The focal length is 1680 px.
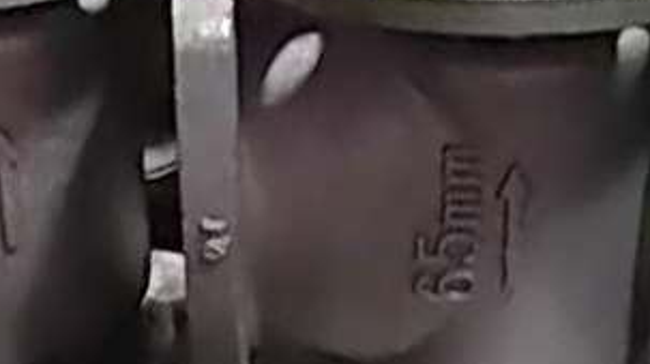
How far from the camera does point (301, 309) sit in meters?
0.59

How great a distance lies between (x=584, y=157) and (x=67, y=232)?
18.5cm

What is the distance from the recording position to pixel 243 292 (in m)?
0.55

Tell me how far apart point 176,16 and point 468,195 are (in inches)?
4.34

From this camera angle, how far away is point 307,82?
0.55 metres

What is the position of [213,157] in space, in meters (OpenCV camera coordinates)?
(-0.035, -0.008, 0.519)

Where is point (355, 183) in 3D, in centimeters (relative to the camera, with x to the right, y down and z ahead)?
(1.0, 0.0, 55.8)

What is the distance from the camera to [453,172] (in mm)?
538

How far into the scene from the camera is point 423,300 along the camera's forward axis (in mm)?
573

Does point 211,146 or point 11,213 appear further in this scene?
point 11,213

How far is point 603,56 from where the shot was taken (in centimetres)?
52.4

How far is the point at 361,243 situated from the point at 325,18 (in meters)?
0.08

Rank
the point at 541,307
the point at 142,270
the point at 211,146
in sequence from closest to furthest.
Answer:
the point at 211,146
the point at 541,307
the point at 142,270

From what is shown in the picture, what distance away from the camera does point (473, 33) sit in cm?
50.9

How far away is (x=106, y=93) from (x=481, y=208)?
0.14m

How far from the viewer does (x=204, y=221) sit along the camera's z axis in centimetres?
53.6

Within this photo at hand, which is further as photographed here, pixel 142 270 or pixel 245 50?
pixel 142 270

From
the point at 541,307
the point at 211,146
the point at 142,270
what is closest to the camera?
the point at 211,146

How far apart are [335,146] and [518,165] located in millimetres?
61

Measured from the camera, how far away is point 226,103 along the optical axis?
0.51 metres

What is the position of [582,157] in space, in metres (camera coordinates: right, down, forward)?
(0.083, -0.008, 0.545)

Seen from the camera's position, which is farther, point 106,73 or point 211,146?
point 106,73

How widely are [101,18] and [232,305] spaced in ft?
0.38
